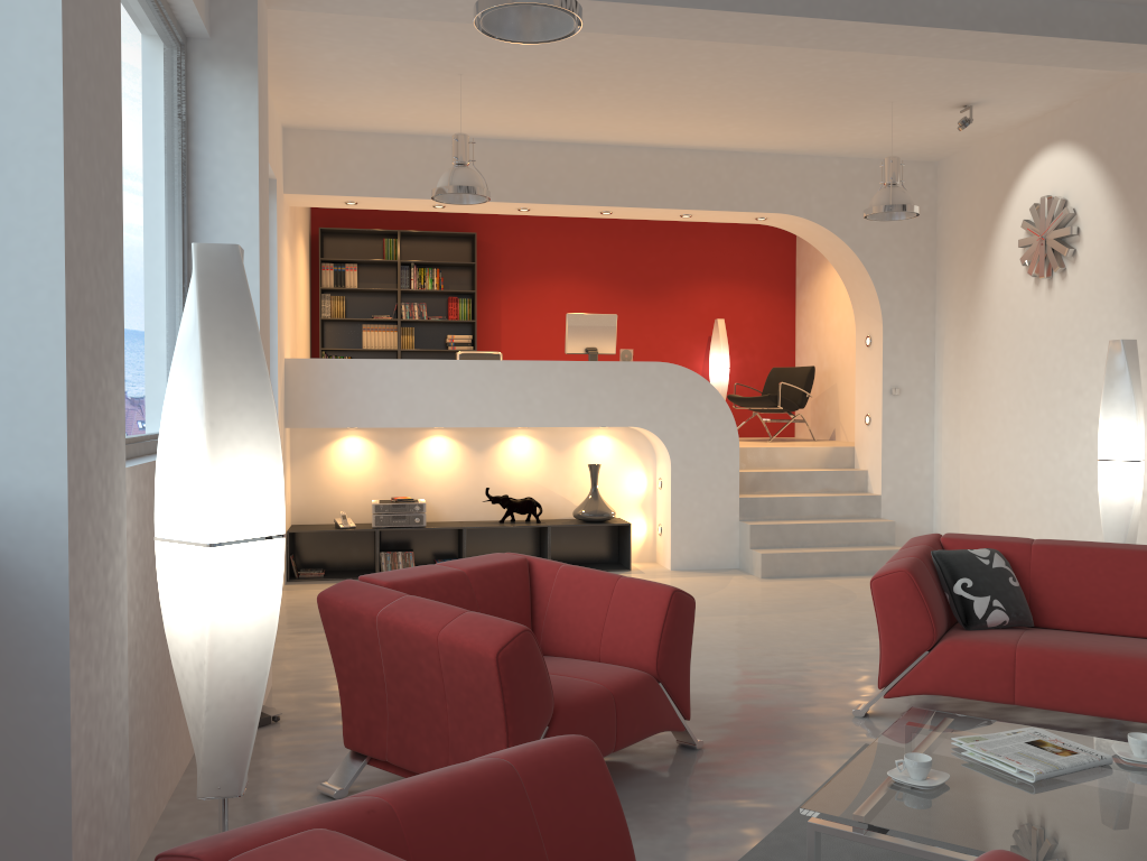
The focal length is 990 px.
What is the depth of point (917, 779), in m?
2.858
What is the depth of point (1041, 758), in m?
3.062
